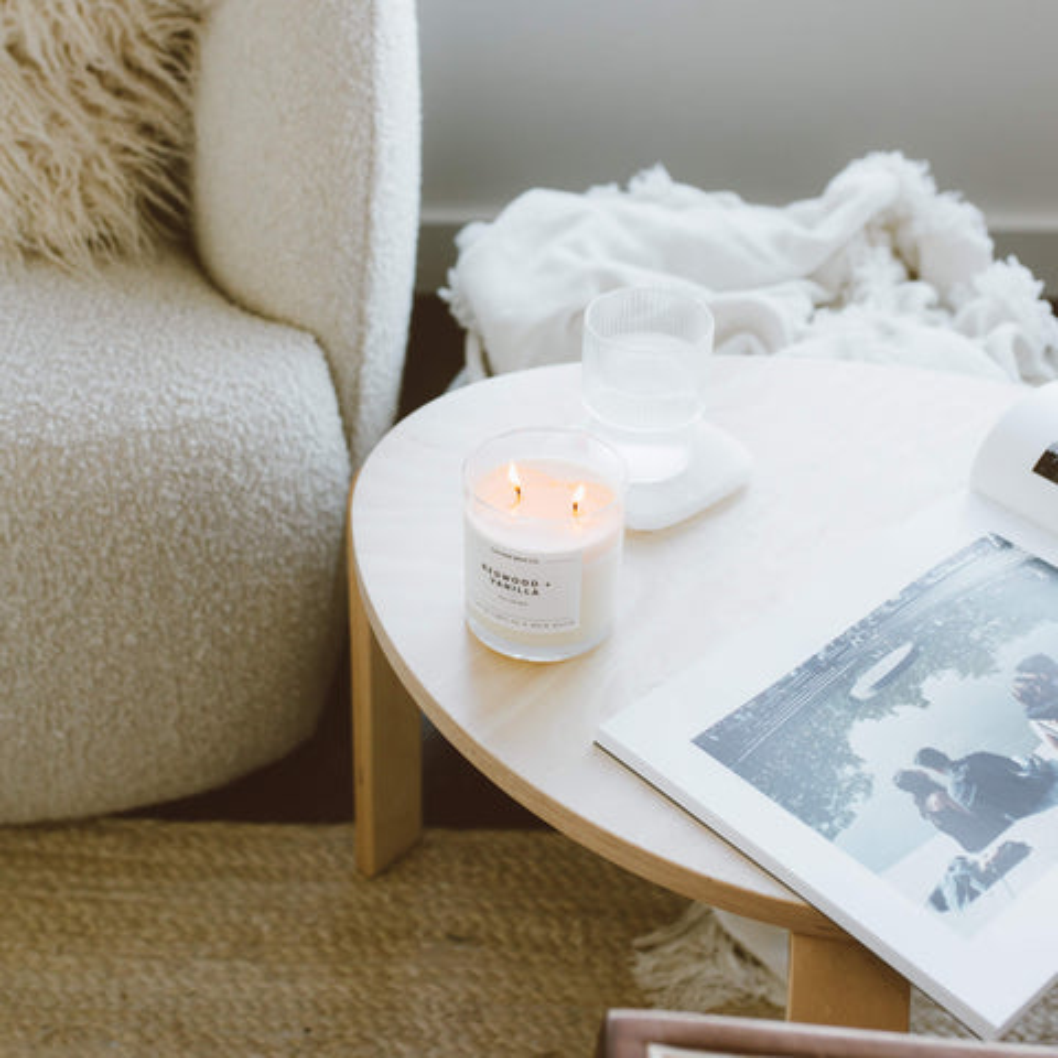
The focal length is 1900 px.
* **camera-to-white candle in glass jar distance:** 93.8 centimetres
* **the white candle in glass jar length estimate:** 11.6 centimetres
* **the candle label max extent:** 5.9 centimetres
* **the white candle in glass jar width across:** 7.8 centimetres
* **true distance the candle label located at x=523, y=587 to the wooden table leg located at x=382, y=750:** 35.2 centimetres
